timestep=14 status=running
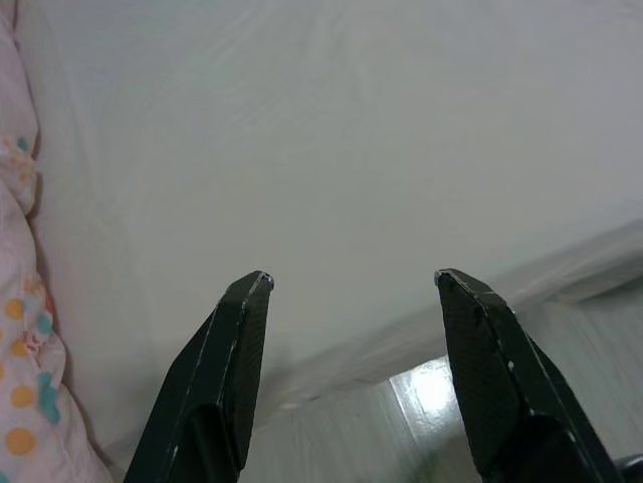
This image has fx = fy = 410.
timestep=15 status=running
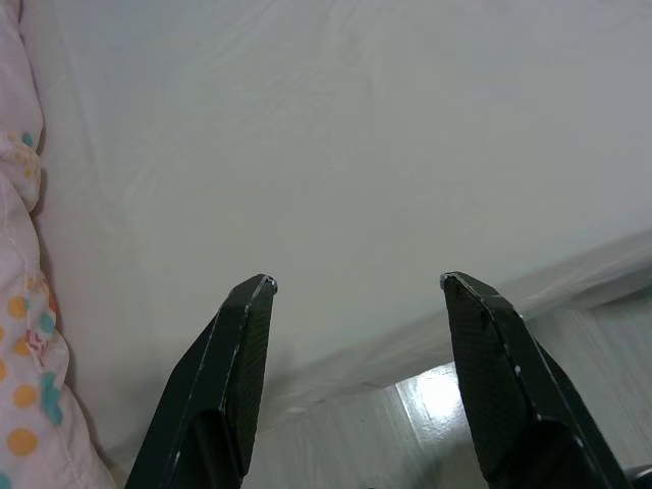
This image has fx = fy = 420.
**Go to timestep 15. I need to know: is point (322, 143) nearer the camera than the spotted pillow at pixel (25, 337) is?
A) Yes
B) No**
B

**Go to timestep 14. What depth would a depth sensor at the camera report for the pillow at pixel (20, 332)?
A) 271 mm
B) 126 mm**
A

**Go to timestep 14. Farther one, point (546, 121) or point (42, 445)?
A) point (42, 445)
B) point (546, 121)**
B

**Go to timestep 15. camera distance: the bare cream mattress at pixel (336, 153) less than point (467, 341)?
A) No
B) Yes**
A

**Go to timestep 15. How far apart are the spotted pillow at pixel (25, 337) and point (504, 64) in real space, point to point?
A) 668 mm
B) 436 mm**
B

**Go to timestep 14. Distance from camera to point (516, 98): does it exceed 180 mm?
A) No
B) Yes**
B

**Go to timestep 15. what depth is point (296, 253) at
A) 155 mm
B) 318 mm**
B

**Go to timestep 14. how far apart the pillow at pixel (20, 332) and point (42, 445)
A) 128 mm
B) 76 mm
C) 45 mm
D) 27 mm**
B

